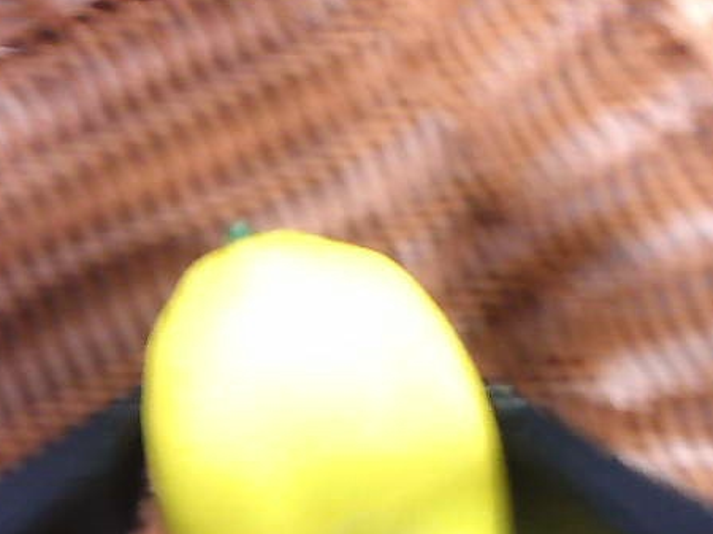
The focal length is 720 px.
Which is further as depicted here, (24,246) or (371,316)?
(24,246)

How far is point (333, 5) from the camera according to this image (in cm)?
16.3

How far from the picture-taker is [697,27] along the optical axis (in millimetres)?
114

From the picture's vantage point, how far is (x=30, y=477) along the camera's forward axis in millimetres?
93

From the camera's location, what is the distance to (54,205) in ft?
0.503

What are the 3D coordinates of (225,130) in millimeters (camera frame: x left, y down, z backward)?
(29, -30, -158)

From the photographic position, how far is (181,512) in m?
0.100

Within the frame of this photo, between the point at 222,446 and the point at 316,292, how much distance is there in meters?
0.025

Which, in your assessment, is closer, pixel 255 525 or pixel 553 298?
pixel 255 525

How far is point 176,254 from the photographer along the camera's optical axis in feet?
0.510

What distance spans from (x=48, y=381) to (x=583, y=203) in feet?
0.378

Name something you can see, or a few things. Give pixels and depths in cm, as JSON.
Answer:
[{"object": "brown wicker basket", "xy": [37, 116], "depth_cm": 15.4}, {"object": "yellow lemon", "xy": [322, 433], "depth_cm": 9.7}]

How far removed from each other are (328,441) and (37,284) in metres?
0.087

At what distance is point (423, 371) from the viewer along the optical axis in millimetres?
105

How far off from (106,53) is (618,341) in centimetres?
12.4

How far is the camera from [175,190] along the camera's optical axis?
15.6 cm

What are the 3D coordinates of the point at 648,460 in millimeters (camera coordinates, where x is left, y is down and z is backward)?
(-59, 39, -150)

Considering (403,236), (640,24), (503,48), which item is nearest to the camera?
(640,24)
